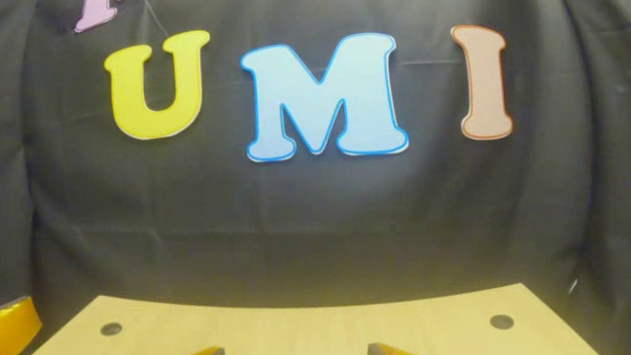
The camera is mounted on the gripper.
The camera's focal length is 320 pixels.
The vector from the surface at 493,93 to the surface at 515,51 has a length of 0.18 meters.
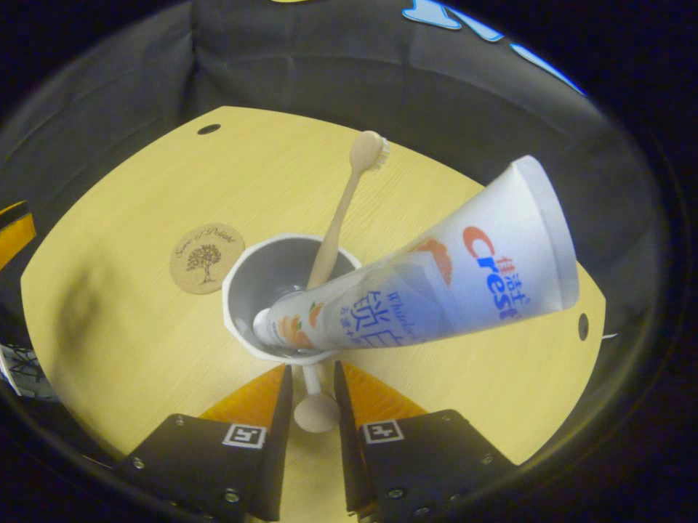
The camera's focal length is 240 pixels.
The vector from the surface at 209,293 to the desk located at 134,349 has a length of 0.13 meters.
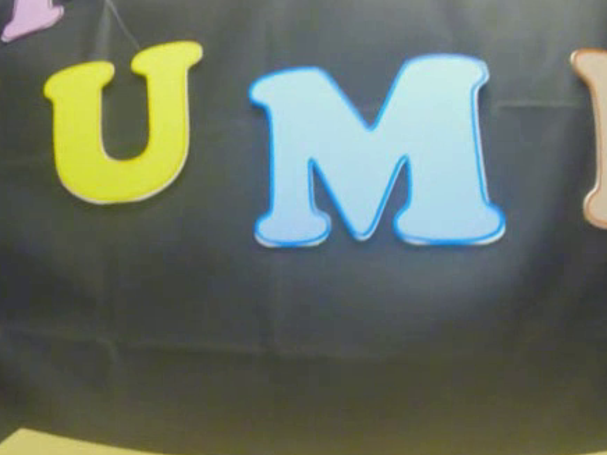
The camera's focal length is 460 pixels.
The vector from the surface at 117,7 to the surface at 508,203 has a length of 0.79 meters.
